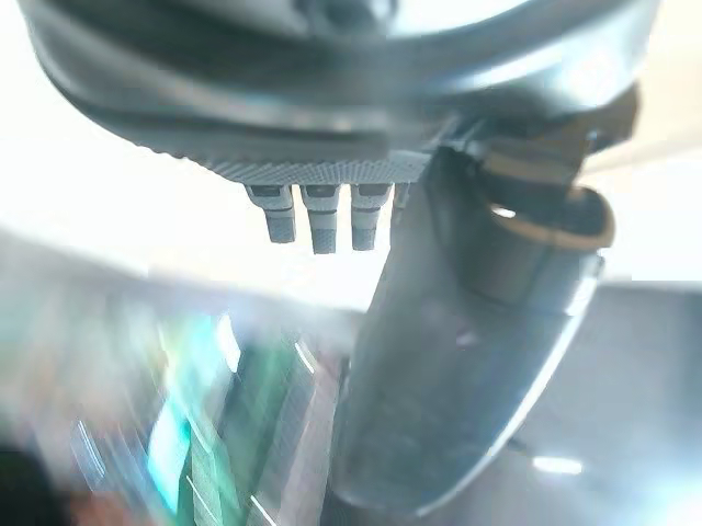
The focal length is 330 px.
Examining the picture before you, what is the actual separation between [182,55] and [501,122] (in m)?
0.04

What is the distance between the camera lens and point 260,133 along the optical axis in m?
0.05

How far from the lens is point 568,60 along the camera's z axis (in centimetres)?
4.2

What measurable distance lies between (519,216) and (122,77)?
0.184 ft

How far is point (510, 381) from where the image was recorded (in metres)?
0.05

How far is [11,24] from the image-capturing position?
0.788 feet

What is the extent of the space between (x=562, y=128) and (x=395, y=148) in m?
0.02

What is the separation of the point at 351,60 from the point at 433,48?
0.01 metres

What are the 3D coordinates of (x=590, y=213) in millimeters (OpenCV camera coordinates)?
(27, -8, 40)

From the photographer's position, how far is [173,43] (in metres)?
0.04

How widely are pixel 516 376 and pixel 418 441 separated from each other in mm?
23

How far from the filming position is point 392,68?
4.4 centimetres

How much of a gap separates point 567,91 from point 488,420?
49mm

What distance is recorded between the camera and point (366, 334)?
6.0 centimetres

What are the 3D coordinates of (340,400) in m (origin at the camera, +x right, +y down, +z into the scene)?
(-0.005, 0.027, 0.074)

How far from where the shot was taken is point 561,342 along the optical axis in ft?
0.15

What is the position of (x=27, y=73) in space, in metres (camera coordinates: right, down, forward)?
(-0.286, -0.174, 0.281)

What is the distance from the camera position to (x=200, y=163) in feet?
0.20
